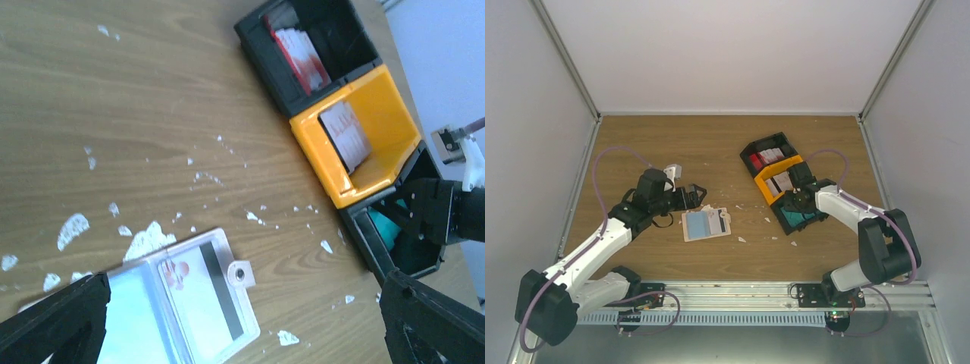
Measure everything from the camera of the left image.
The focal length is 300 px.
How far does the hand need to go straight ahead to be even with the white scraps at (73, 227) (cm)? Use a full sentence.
Looking down the gripper's axis, the fingertips are behind the white scraps at (73, 227) by 10.4 cm.
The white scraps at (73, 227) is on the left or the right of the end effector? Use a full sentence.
From the hand's current position, the white scraps at (73, 227) is to the left.
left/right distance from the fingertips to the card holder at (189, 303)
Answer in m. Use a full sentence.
The left-right offset of the card holder at (189, 303) with respect to the end effector is 0.043 m to the left.
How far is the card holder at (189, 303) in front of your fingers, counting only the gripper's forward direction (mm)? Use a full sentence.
Moving straight along its axis, the tool tip reaches the level of the card holder at (189, 303) after 102 mm.
